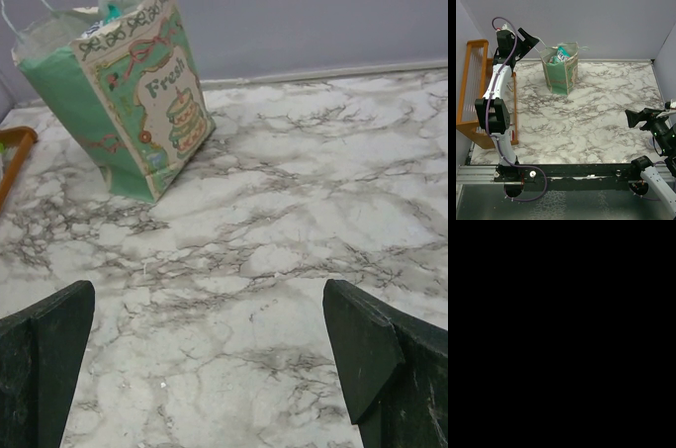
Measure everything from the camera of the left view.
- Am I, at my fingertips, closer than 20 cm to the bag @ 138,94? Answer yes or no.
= No.
